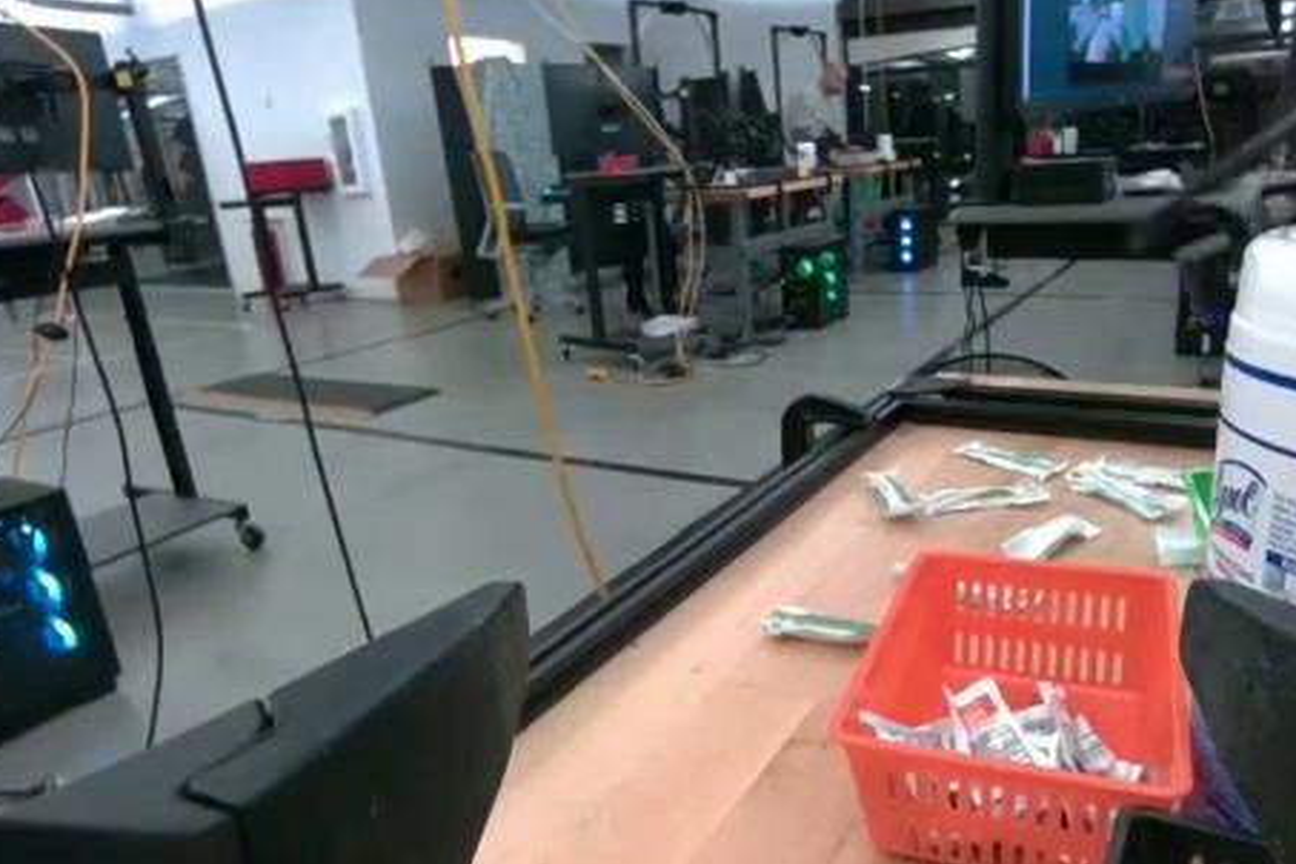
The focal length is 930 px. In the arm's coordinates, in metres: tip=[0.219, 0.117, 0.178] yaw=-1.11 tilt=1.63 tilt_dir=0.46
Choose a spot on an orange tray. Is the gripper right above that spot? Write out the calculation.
Orange tray: pixel (1008, 713)
Where the gripper would land: below the image
Error right in the image ≈ 0.073 m
Error up in the image ≈ 0.221 m
Image right, in the arm's axes = (cos(yaw), sin(yaw)) = (cos(-1.11), sin(-1.11)) = (0.445, -0.896)
Image up, in the arm's axes = (-sin(yaw), cos(yaw)) = (0.896, 0.445)
Move = error right × image right + error up × image up = 0.073 × (0.445, -0.896) + 0.221 × (0.896, 0.445) = (0.231, 0.033) m
Goal = tip + move = (0.219, 0.117) + (0.231, 0.033) = (0.450, 0.150) m
Length of the move = √(0.231² + 0.033²) = 0.233 m
Lined up (within 0.02 m)? 0.233 ≥ 0.02, so no
